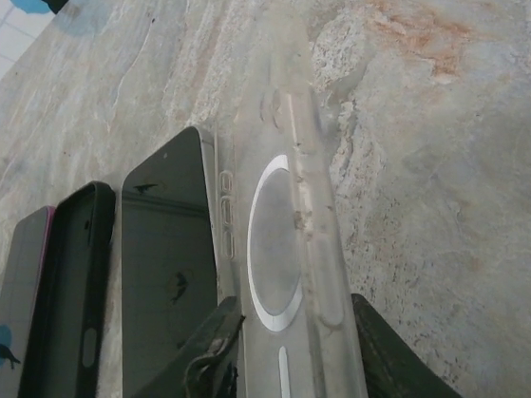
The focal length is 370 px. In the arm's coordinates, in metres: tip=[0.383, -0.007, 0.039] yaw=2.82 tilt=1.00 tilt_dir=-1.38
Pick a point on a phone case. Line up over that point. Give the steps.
Phone case: pixel (61, 359)
Going straight down, the gripper lands at: (354, 316)
Gap right in the image ~ -0.191 m
Gap up in the image ~ -0.022 m
Image right, in the arm's axes = (cos(yaw), sin(yaw)) = (cos(2.82), sin(2.82)) = (-0.949, 0.316)
Image up, in the arm's axes = (-sin(yaw), cos(yaw)) = (-0.316, -0.949)
Move = gap right * image right + gap up * image up = -0.191 * (-0.949, 0.316) + (-0.022) * (-0.316, -0.949) = (0.188, -0.039) m
Goal = tip + move = (0.383, -0.007) + (0.188, -0.039) = (0.571, -0.046) m
Distance to move = sqrt(0.188**2 + (-0.039)**2) = 0.192 m
Lined up before moving (within 0.02 m)? 0.192 >= 0.02, so no
